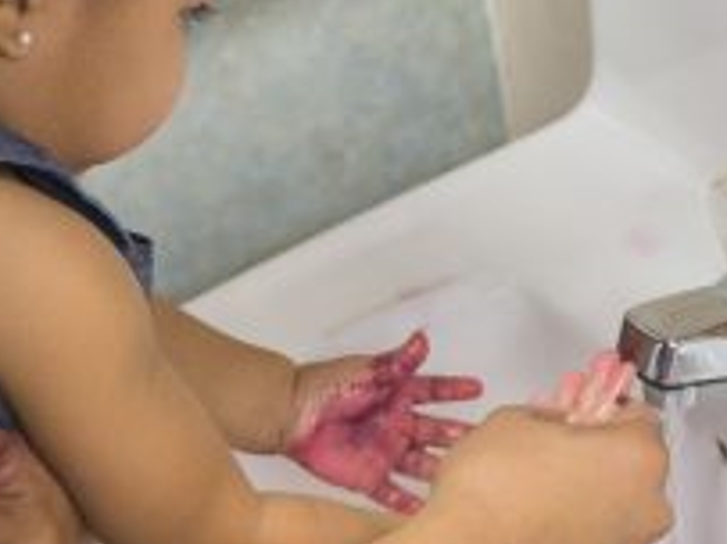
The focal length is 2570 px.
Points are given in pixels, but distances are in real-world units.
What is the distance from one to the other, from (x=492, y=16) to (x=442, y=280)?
0.69ft

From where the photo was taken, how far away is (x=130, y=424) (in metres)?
0.81

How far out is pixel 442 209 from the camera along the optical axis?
3.68 feet

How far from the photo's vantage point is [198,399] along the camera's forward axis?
924 mm

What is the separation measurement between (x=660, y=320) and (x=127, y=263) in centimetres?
21

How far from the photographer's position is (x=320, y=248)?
1.12 metres

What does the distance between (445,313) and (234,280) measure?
3.9 inches

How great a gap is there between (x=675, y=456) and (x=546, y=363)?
92 millimetres

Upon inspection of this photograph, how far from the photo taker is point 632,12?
110 centimetres

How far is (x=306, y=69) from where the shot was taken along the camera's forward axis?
1197 millimetres

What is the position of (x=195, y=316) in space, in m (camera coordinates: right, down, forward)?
(-0.07, 0.02, 1.06)

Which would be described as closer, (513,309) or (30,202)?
(30,202)

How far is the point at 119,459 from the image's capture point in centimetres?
82

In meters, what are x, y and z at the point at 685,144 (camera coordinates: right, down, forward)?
(0.14, -0.05, 1.09)

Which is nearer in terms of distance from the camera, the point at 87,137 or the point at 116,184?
the point at 87,137

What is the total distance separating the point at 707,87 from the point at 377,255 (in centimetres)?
16

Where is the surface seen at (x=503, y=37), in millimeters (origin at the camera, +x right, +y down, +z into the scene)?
(68, -115, 1252)

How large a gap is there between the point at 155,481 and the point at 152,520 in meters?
0.02

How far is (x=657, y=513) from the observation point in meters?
0.84

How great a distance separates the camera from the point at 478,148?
1287mm
